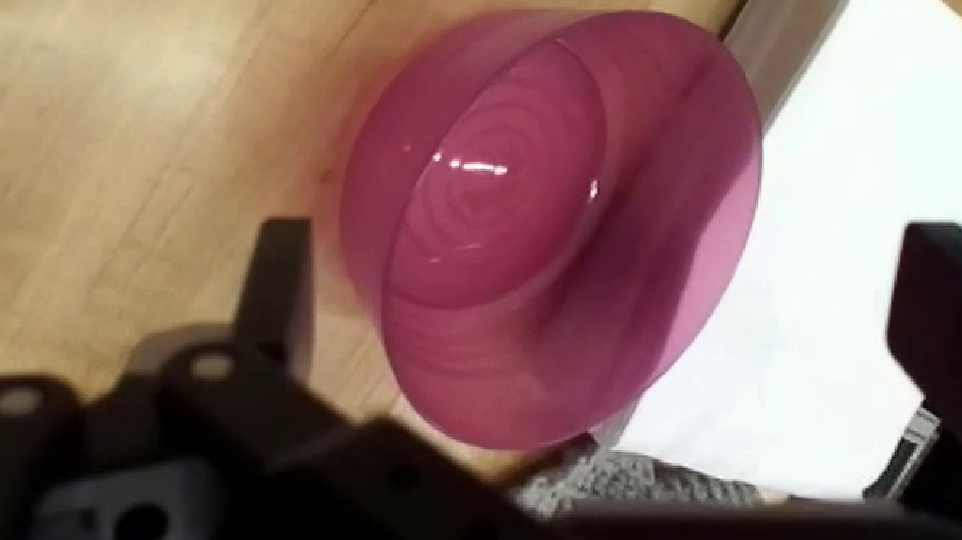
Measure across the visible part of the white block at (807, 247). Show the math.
Actual size ≈ 16.9 cm
Opposite edges: (670, 462), (956, 14)
Size in the image = sqrt((956 - 670)^2 + (462 - 14)^2) = 532 px
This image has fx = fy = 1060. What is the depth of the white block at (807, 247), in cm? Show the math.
Depth = focal length * actual size / size in the image = 1060 * 16.9 / 532 = 33.7 cm
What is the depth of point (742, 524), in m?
0.093
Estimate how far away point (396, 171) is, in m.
0.247
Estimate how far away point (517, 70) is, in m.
0.293
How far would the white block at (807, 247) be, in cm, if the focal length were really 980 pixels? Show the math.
Depth = focal length * actual size / size in the image = 980 * 16.9 / 532 = 31.1 cm
